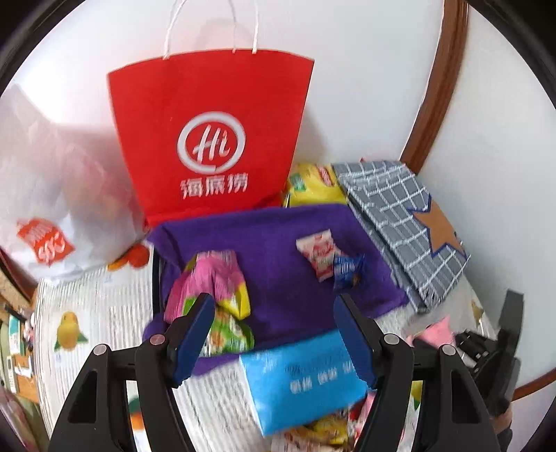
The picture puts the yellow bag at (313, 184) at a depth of 39.0 cm.
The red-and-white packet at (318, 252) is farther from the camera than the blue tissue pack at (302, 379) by 15.0 cm.
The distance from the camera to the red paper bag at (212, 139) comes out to 23.0 cm.
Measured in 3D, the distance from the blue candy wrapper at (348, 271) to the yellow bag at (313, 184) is 18.2 cm.
